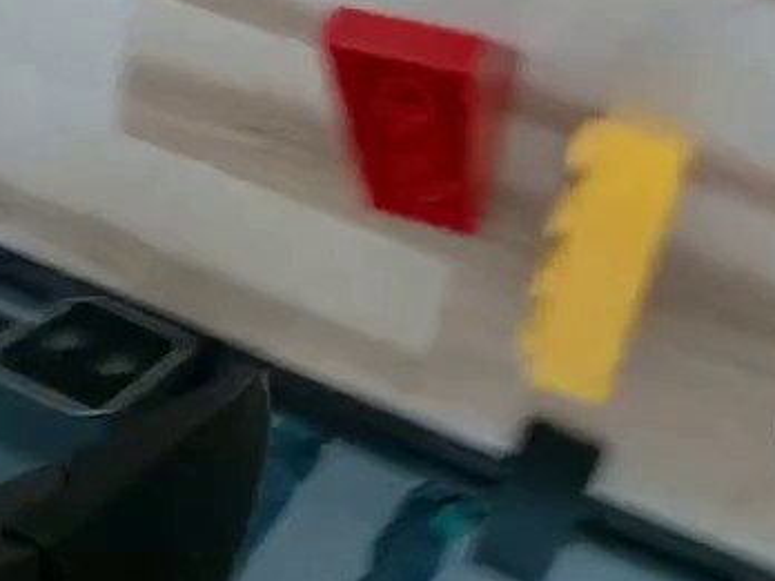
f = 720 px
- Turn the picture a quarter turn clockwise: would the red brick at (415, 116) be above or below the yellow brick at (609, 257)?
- Above
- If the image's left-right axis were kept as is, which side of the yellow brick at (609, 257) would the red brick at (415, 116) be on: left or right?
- Left
